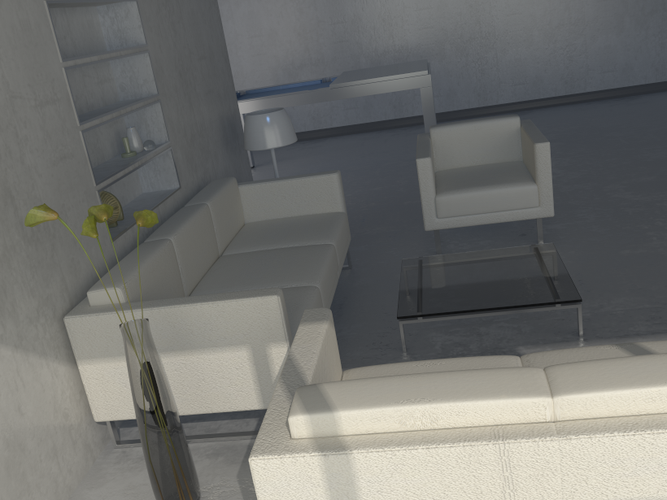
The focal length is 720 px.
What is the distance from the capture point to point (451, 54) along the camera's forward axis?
8.41 meters

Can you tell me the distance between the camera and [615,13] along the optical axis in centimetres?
806

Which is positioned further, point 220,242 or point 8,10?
point 220,242

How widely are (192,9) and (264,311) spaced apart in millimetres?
2709

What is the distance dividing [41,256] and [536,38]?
23.1ft

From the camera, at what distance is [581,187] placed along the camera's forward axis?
5163 mm

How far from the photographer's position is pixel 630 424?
145 centimetres

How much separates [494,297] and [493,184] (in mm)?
1202

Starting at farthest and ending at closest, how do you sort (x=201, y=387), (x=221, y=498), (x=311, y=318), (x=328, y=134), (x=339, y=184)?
(x=328, y=134) > (x=339, y=184) > (x=201, y=387) > (x=221, y=498) > (x=311, y=318)

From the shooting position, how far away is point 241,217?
4208mm

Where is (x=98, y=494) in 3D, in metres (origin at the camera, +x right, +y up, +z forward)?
(-0.83, -0.86, 2.54)

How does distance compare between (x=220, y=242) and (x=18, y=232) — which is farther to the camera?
(x=220, y=242)

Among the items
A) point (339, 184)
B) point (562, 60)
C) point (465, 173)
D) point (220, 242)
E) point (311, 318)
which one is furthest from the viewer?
point (562, 60)

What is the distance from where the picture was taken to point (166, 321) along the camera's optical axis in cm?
254

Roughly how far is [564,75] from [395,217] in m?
4.25

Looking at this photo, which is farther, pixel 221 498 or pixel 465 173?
pixel 465 173

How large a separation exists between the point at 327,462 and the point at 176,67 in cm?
310

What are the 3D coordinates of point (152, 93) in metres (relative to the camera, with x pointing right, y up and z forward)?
(-0.95, 0.82, 3.78)

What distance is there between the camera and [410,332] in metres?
3.37

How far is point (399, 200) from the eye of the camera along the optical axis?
18.4 feet

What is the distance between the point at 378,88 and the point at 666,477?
5.19 metres

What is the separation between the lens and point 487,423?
1531 millimetres

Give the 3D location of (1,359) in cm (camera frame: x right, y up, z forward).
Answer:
(-104, -34, 226)
